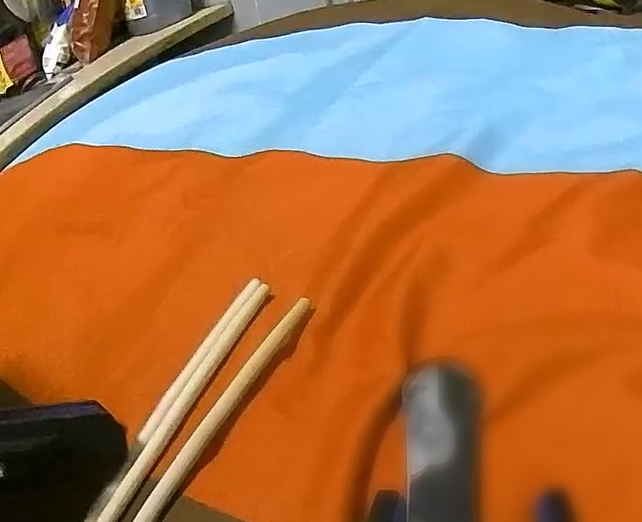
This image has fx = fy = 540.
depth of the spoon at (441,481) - 111mm
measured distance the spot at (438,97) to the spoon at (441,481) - 195mm
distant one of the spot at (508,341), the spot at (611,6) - the spot at (611,6)
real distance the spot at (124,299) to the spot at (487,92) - 187mm
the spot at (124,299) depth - 202mm
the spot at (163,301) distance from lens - 194mm
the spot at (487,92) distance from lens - 244mm
